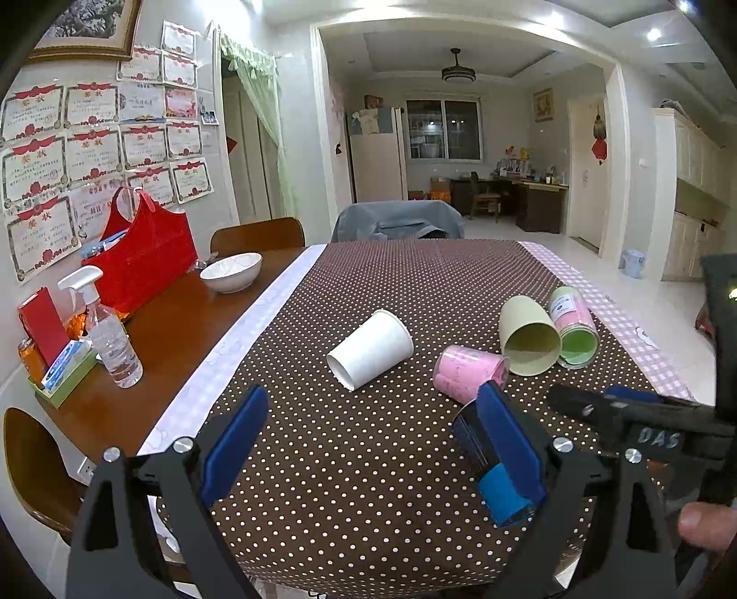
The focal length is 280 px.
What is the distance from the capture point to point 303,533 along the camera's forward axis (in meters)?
0.177

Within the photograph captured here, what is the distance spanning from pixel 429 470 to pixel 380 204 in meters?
1.032

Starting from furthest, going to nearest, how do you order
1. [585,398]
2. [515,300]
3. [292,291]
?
[292,291] > [515,300] > [585,398]

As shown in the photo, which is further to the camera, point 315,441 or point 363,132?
point 363,132

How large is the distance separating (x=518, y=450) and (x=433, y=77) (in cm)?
536.7

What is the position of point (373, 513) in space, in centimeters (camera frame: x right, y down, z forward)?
(0.2, 17.2, 19.2)

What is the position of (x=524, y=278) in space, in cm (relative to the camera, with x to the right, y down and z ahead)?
(34.1, -6.6, 56.3)

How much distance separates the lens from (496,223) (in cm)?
380.5

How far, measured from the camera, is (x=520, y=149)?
4.046m

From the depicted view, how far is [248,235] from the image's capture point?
1.046 metres

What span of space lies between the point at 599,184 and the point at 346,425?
164.28 inches

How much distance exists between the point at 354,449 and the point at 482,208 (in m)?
4.703

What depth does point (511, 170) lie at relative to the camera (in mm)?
4165

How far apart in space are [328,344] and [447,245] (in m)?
0.523

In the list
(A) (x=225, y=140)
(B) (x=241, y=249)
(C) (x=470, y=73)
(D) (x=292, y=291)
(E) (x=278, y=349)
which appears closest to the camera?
(E) (x=278, y=349)

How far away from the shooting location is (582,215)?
10.093 feet

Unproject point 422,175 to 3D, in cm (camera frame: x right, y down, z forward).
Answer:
(91.6, -236.2, 461.6)

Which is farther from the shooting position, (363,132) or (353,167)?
(353,167)

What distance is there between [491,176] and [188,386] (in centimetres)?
531.5

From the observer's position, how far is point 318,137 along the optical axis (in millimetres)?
2074

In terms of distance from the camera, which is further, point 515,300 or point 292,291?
point 292,291

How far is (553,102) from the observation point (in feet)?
8.901

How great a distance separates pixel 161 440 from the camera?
25.5cm
